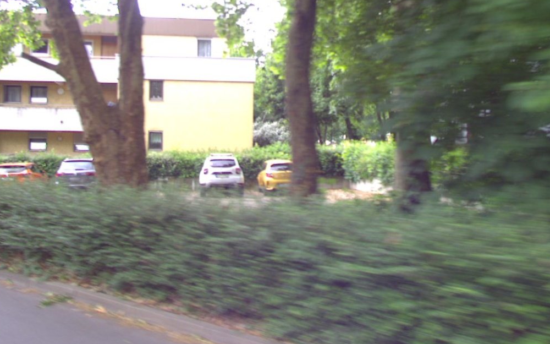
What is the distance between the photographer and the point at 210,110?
2993 centimetres

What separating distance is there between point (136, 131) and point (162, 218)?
12.9 ft

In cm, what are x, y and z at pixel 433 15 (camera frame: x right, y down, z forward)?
(150, -145, 529)

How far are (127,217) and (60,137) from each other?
28.4 meters

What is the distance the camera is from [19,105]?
31.3 meters

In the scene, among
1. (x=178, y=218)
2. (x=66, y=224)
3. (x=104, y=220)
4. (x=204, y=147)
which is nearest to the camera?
(x=178, y=218)

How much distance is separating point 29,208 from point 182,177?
7.34ft

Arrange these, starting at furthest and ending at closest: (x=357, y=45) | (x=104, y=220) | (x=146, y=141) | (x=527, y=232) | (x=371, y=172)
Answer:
1. (x=371, y=172)
2. (x=146, y=141)
3. (x=357, y=45)
4. (x=104, y=220)
5. (x=527, y=232)

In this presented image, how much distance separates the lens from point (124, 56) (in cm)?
878

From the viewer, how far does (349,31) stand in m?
7.85

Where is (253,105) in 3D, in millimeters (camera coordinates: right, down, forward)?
(-1248, -3591, 30425)

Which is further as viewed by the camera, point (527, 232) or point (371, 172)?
point (371, 172)

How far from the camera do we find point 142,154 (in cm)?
881

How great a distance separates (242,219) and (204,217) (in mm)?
345

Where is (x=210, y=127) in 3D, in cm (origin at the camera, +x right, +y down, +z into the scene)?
(-358, -238, 2994)

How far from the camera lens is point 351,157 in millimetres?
25999

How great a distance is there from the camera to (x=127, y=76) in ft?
28.9

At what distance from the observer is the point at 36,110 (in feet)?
98.2

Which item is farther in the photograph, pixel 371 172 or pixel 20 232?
pixel 371 172

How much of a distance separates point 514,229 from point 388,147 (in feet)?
61.8

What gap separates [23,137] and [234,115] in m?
12.5

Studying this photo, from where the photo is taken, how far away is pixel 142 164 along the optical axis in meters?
8.77

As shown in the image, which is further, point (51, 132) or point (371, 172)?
point (51, 132)
